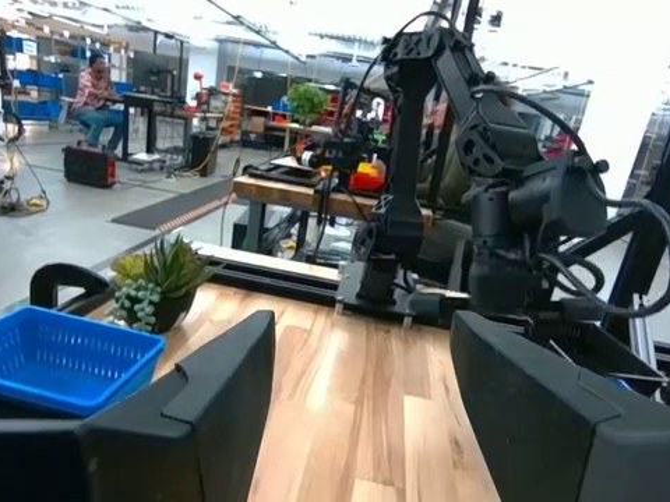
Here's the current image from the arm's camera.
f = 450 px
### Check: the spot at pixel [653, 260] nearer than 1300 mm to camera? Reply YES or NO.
YES

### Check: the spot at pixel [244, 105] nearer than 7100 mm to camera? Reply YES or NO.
YES

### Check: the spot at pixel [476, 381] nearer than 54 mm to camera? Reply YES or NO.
NO

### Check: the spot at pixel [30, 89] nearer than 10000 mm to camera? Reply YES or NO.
YES

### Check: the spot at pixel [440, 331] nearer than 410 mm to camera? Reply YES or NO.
NO

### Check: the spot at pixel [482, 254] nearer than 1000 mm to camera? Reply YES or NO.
YES

